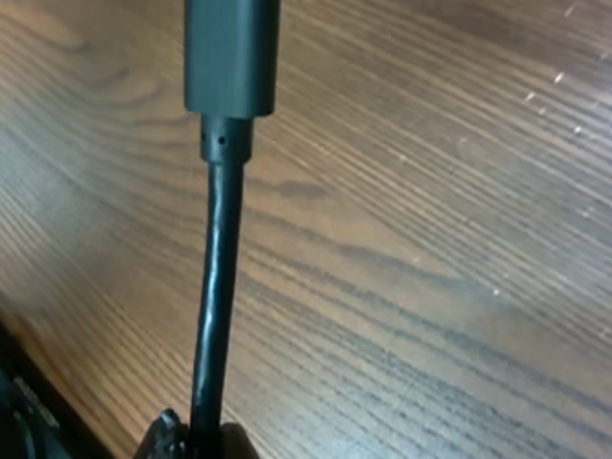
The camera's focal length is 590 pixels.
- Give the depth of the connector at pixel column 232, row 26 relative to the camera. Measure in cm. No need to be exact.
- About 8 centimetres
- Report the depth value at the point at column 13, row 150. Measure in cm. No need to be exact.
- About 38 centimetres
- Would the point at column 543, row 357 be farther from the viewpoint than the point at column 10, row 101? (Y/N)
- N
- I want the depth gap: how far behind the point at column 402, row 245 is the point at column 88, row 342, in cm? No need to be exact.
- About 9 centimetres
